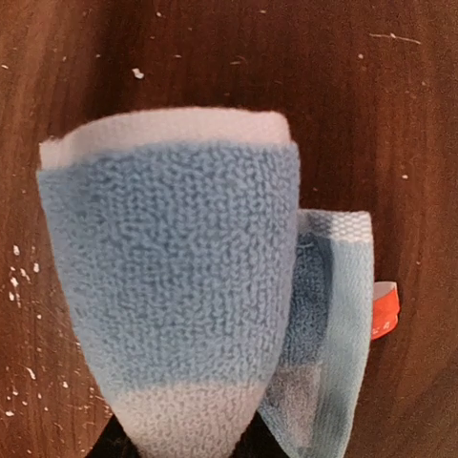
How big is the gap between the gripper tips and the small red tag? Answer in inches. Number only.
2.7

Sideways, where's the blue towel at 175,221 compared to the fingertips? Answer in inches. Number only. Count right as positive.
-0.1

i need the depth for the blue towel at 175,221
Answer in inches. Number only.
2.0

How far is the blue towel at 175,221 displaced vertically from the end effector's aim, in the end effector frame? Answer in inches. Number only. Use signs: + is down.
-2.7

